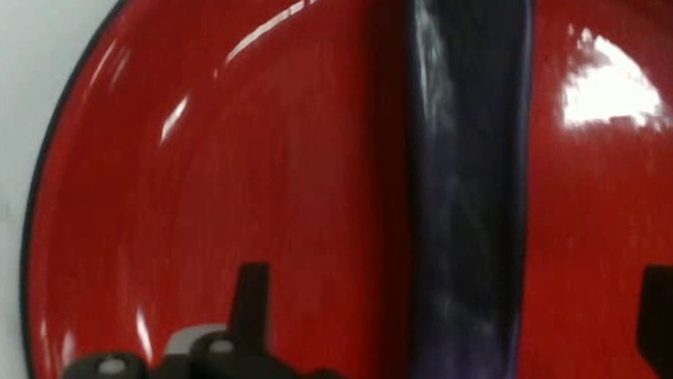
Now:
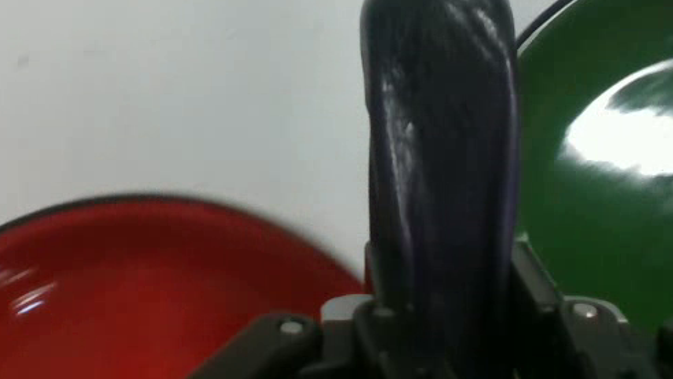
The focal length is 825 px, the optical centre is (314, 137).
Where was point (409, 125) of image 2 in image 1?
moved
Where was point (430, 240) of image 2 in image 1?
moved
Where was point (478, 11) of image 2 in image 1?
moved
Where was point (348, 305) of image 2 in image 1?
on the gripper
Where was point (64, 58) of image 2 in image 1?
out of view
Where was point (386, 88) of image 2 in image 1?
moved
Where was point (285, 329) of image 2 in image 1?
on the gripper
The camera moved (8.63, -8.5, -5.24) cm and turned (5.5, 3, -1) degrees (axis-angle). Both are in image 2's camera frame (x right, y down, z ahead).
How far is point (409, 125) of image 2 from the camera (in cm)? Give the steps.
Same point in image 1: it moved, so can't triangulate
Estimated depth ≈ 15.9 cm
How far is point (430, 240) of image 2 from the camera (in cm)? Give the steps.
Same point in image 1: it moved, so can't triangulate
Estimated depth ≈ 15.8 cm
